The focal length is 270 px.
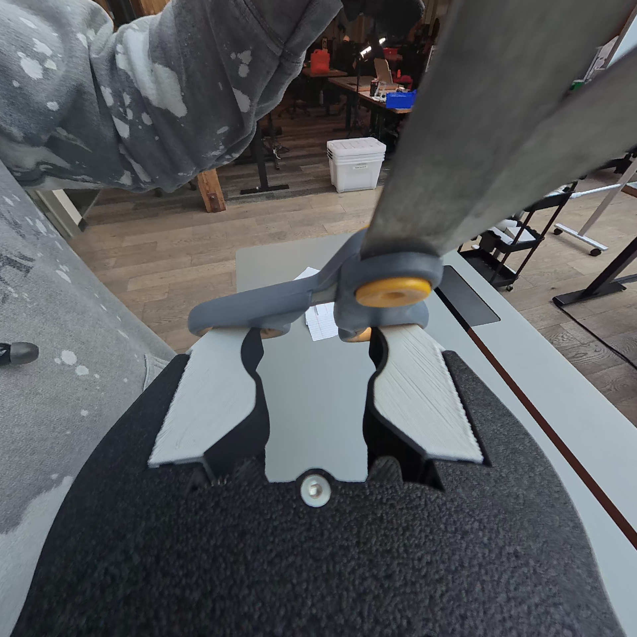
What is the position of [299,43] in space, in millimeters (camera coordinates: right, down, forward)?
(-14, -212, 206)

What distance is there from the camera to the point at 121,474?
58 mm

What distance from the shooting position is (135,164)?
0.30m

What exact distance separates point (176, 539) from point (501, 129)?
0.287ft

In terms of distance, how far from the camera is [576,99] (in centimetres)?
4.0

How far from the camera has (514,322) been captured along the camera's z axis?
70.9 centimetres

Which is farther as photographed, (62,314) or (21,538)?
(62,314)

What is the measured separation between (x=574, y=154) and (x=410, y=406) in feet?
0.20

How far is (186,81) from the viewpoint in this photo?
234 mm

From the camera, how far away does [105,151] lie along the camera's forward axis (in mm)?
275

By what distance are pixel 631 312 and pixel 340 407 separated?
2.35 metres

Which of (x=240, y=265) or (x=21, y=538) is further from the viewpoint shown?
(x=240, y=265)

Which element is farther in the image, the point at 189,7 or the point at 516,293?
the point at 516,293

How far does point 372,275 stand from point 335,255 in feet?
0.06

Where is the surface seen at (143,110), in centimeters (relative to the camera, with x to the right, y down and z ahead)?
(-16.7, -19.9, 25.6)

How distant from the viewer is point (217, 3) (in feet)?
0.63

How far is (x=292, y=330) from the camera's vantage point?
70.3 cm

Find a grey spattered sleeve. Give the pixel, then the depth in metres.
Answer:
[138, 93], 0.247 metres
